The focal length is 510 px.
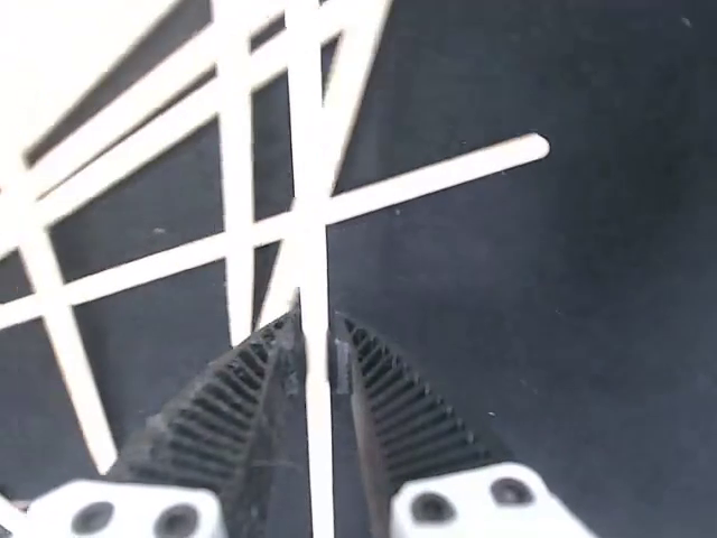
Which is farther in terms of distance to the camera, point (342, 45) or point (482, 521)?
point (342, 45)

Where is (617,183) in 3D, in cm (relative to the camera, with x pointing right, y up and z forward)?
(7.8, 2.3, 15.0)

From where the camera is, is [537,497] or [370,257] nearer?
[537,497]

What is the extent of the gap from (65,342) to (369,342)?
0.294 ft

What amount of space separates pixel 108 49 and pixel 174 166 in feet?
0.101

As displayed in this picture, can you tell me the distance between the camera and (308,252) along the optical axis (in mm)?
125

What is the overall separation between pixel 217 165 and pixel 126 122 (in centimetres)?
2.4

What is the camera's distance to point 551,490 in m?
0.185

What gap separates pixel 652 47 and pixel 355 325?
0.110m

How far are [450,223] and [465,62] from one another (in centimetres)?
4.4

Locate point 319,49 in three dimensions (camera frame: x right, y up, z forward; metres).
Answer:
(-0.008, 0.054, 0.130)

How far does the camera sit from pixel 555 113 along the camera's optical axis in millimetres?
141

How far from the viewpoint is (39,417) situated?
0.499 feet

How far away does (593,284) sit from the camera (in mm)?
160

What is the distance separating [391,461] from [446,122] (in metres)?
0.090

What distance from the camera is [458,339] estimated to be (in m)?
0.161

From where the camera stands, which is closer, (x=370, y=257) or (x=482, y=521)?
(x=482, y=521)

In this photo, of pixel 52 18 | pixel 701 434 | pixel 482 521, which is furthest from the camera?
pixel 701 434

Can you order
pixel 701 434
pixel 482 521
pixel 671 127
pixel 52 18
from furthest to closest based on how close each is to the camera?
pixel 701 434 → pixel 671 127 → pixel 52 18 → pixel 482 521

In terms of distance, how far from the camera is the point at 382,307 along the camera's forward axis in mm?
154

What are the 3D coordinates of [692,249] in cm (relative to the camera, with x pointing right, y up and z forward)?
(10.6, 0.4, 15.9)

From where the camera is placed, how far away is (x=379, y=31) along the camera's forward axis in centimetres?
13.0

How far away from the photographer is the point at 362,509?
177 millimetres
